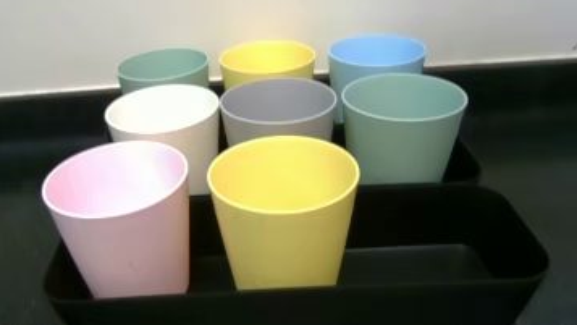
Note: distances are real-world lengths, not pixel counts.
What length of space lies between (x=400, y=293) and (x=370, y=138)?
0.114 m

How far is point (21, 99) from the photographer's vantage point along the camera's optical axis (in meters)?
0.504

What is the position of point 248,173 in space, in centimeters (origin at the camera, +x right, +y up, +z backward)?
(-2.4, -0.7, -30.0)

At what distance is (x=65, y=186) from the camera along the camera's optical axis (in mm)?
279

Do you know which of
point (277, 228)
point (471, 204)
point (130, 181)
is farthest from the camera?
point (471, 204)

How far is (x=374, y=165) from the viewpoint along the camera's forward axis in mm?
353

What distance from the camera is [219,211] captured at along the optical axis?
0.867 feet

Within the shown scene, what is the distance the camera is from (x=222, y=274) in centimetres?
33.1

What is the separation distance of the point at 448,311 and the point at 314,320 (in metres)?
0.068

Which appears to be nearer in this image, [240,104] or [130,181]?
[130,181]

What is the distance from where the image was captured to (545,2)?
0.533 m

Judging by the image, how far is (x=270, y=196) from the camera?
31.0 cm

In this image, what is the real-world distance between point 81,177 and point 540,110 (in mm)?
446

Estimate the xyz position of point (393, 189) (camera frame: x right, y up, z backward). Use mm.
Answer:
(64, -18, -333)

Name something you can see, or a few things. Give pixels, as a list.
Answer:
- tray [437, 274]

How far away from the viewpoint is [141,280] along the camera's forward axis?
0.271 meters

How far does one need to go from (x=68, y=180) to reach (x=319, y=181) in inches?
5.54

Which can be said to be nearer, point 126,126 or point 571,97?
point 126,126
